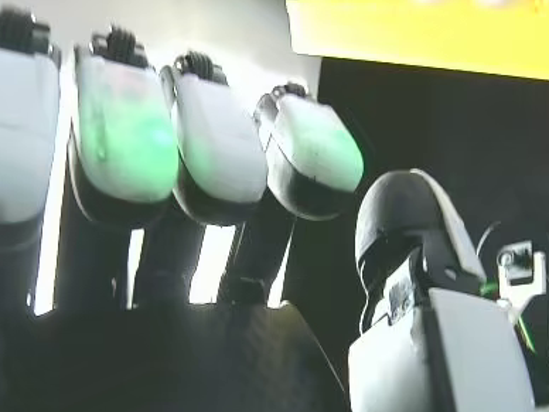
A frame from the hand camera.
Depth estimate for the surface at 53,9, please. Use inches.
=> 14.7
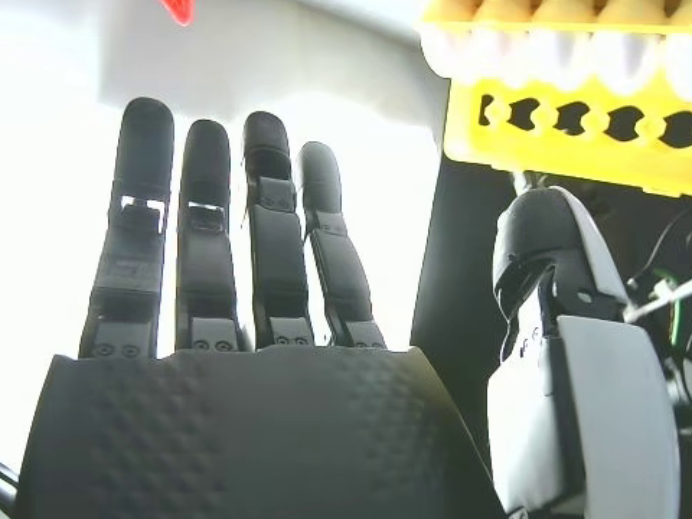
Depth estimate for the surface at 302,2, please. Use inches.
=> 18.2
